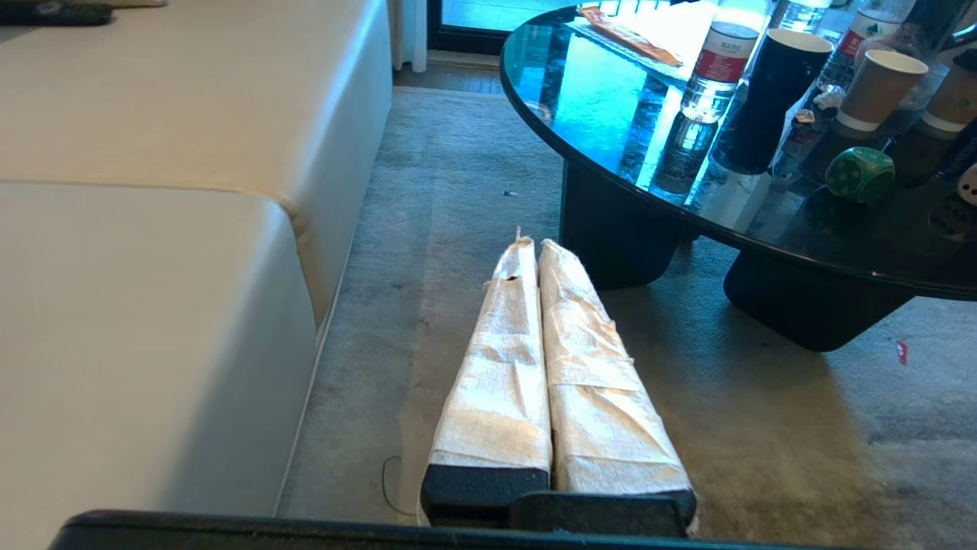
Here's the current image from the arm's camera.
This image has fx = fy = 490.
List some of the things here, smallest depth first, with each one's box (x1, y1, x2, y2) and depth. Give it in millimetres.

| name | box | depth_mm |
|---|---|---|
| beige leather sofa | [0, 0, 392, 548] | 527 |
| green dice | [825, 147, 895, 203] | 565 |
| white dice | [957, 164, 977, 206] | 612 |
| clear plastic water bottle | [682, 0, 771, 124] | 620 |
| brown paper cup | [837, 50, 929, 131] | 687 |
| black paper cup | [750, 29, 834, 109] | 692 |
| brown paper cup | [923, 64, 977, 133] | 752 |
| orange snack wrapper | [579, 6, 683, 67] | 966 |
| white curtain | [387, 0, 427, 73] | 1697 |

